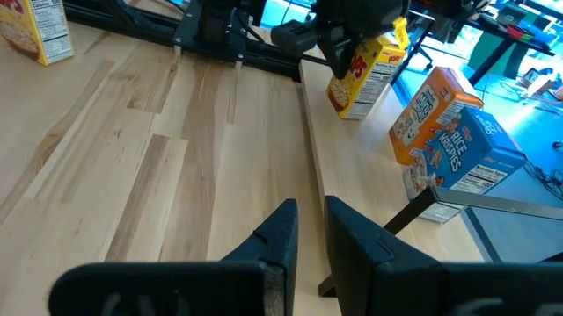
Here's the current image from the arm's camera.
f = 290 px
### Would moving the blue cereal box seen at (471, 156) left or right bring it to the horizontal centre of the image?
Left.

### Looking at the frame, which way is the orange box seen at (446, 93) from the blue cereal box seen at (471, 156), up or down?
Up.

### The orange box seen at (446, 93) right or left of gripper?
Right.

